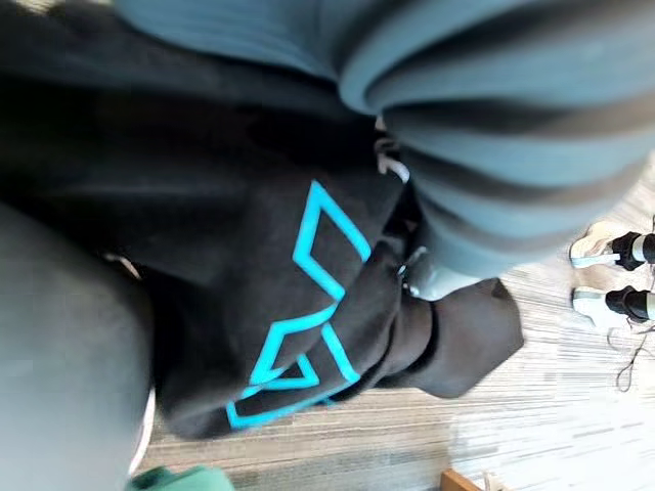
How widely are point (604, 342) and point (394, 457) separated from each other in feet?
3.550

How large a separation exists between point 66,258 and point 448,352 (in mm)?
154

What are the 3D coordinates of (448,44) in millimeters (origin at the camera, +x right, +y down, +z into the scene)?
(18, -34, 50)

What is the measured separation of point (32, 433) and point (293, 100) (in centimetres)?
9.2

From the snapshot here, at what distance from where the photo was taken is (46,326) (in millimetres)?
65

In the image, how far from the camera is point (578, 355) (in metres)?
1.175

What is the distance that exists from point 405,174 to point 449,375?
4.72 inches

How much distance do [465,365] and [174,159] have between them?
16.0 centimetres

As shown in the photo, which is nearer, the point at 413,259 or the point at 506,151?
the point at 506,151

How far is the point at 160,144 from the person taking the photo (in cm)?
7.4

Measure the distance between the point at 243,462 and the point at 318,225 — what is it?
66.2 centimetres

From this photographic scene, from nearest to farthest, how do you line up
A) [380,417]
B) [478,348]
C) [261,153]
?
[261,153]
[478,348]
[380,417]

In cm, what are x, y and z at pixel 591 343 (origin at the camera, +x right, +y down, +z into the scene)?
(99.6, 34.6, 121.6)

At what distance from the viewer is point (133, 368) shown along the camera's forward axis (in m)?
0.085

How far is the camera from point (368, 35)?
53mm

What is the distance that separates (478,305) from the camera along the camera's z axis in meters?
0.160

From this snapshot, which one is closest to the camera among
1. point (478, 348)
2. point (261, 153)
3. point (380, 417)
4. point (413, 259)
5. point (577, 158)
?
point (577, 158)

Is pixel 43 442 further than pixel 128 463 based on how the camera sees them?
No

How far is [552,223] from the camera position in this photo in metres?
0.070

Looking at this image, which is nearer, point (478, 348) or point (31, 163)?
point (31, 163)

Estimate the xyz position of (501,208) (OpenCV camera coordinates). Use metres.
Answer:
(0.036, -0.010, 0.068)

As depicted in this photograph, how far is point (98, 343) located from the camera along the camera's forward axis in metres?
0.075

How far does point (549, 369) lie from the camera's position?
1084 millimetres
